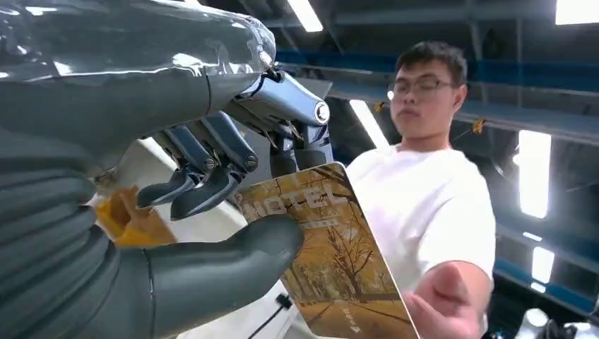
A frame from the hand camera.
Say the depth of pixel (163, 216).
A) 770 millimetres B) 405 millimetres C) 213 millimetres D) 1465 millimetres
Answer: A)
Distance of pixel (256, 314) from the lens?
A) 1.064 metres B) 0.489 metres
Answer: B)
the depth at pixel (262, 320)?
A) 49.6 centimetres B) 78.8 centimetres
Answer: A)
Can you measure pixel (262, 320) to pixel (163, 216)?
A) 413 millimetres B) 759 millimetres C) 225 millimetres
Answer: A)
